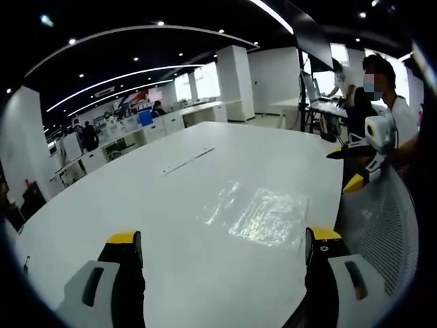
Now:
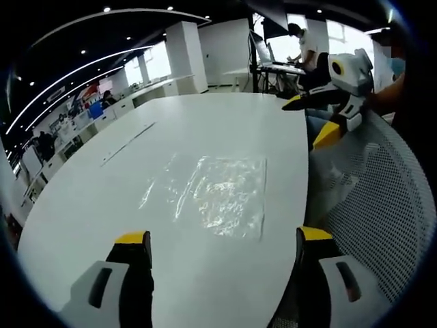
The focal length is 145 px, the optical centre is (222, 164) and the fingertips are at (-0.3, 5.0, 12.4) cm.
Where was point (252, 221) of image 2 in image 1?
[295, 240]
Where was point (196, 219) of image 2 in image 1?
[247, 236]
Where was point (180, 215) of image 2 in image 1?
[234, 232]
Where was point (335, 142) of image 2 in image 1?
[359, 190]
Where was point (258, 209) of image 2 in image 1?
[300, 232]
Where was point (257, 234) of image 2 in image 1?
[296, 251]
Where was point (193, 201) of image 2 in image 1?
[246, 221]
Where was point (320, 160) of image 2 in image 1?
[348, 203]
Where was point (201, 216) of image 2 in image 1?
[251, 234]
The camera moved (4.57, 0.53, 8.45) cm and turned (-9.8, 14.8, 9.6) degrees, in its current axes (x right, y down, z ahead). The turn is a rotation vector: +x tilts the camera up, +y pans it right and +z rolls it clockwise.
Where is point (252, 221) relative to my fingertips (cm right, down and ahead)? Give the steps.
Match in image 1: (295, 240)
Lens distortion: too large to triangulate
Estimated depth ~ 19.7 cm
Right of the camera ~ 4.5 cm
Down from the camera ~ 8.3 cm
Offset = (right, down, depth) - fingertips = (4.5, 8.3, 19.7) - (-0.3, 5.0, 12.4) = (4.8, 3.3, 7.3) cm
Between the fingers? no
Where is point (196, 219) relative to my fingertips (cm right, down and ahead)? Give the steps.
Match in image 1: (247, 236)
Lens distortion: too large to triangulate
Estimated depth ~ 21.0 cm
Right of the camera ~ -3.9 cm
Down from the camera ~ 8.5 cm
Offset = (right, down, depth) - fingertips = (-3.9, 8.5, 21.0) - (-0.3, 5.0, 12.4) = (-3.6, 3.5, 8.6) cm
Between the fingers? no
